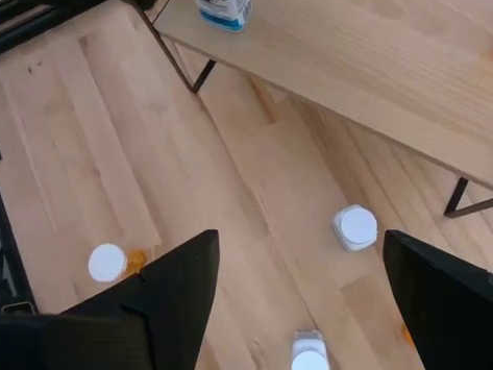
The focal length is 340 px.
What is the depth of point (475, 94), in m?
0.321
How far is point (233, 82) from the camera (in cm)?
50.8
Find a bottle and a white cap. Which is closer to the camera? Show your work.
Bottle: at (228, 19), depth ~ 34.3 cm
White cap: at (107, 260), depth ~ 39.8 cm
Depths: 34.3 < 39.8
Closer: bottle
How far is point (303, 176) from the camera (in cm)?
46.9
